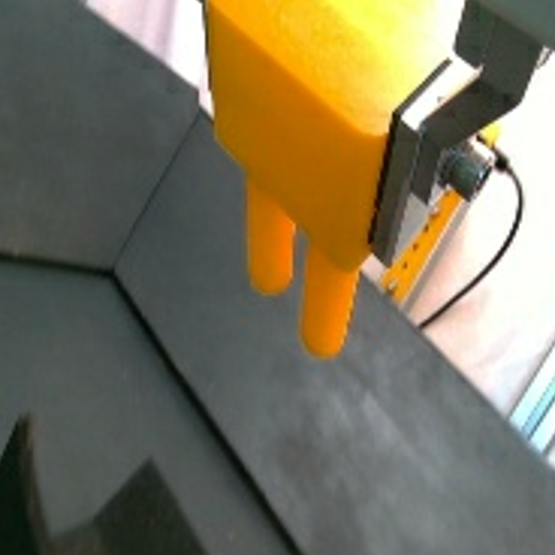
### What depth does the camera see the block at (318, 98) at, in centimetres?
12.6 cm.

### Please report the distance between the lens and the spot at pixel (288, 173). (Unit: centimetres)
14.7 cm.

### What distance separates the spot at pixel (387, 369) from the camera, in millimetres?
450 mm.

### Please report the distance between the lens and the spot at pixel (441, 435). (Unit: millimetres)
421 mm.

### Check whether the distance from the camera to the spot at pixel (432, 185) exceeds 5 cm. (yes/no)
Yes.

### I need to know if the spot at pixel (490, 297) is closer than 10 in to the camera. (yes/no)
No.

